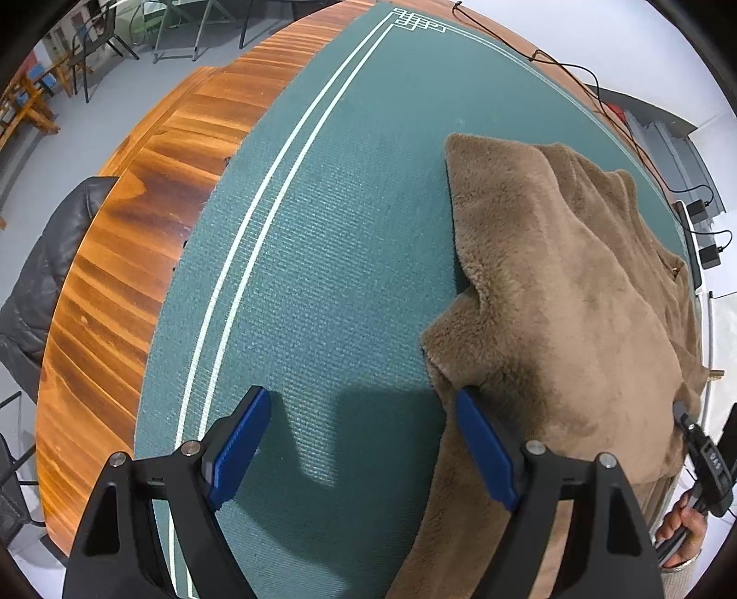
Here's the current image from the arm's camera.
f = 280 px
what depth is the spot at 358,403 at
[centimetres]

About 12.4 cm from the camera.

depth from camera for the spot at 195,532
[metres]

Estimated at 0.040 m.

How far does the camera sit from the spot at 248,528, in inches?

The spot at 248,528 sits about 4.1 in away.

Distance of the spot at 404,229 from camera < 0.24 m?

yes

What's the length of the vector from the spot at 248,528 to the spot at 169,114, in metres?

Roughly 0.272 m in a straight line.

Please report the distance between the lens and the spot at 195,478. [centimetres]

Depth: 5.9 cm.

